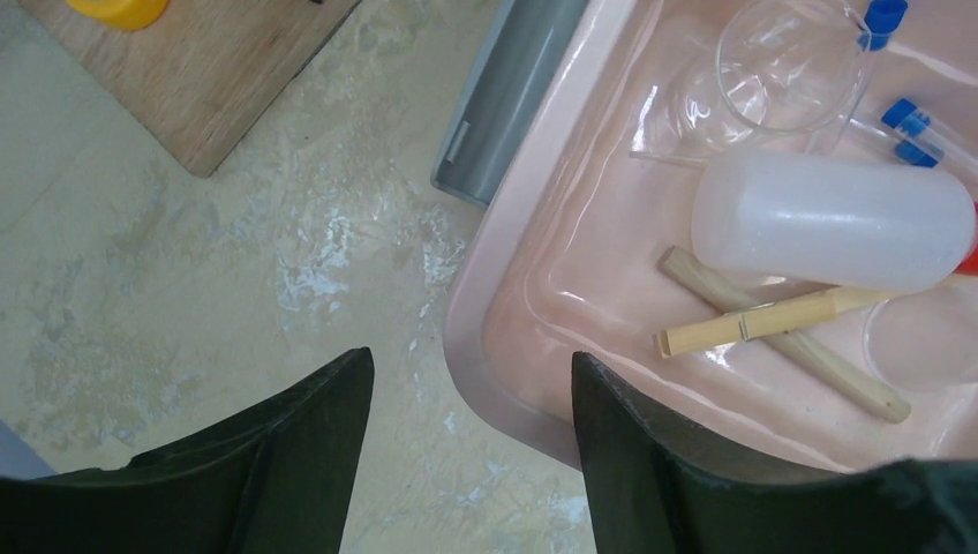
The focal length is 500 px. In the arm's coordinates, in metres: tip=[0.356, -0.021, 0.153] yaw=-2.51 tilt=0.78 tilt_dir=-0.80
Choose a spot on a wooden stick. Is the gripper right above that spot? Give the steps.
Wooden stick: at (826, 366)
Going straight down, the gripper lands at: (470, 361)
Gap right in the image: about 0.168 m
Gap up in the image: about -0.029 m
Image right, in the arm's axes = (cos(yaw), sin(yaw)) = (cos(-2.51), sin(-2.51)) = (-0.807, -0.590)
Image up, in the arm's axes = (-sin(yaw), cos(yaw)) = (0.590, -0.807)
Move = gap right * image right + gap up * image up = 0.168 * (-0.807, -0.590) + (-0.029) * (0.590, -0.807) = (-0.153, -0.076) m
Target = tip + move = (0.356, -0.021) + (-0.153, -0.076) = (0.203, -0.097) m
Distance to move = sqrt((-0.153)^2 + (-0.076)^2) = 0.171 m
Lined up (within 0.02 m)? 0.171 >= 0.02, so no
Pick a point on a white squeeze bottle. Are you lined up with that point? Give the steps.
White squeeze bottle: at (817, 218)
Going straight down, the gripper lands at: (470, 361)
Gap right in the image: about 0.136 m
Gap up in the image: about 0.048 m
Image right, in the arm's axes = (cos(yaw), sin(yaw)) = (cos(-2.51), sin(-2.51)) = (-0.807, -0.590)
Image up, in the arm's axes = (-sin(yaw), cos(yaw)) = (0.590, -0.807)
Move = gap right * image right + gap up * image up = 0.136 * (-0.807, -0.590) + 0.048 * (0.590, -0.807) = (-0.081, -0.119) m
Target = tip + move = (0.356, -0.021) + (-0.081, -0.119) = (0.275, -0.140) m
Distance to move = sqrt((-0.081)^2 + (-0.119)^2) = 0.144 m
Lined up (within 0.02 m)? 0.144 >= 0.02, so no
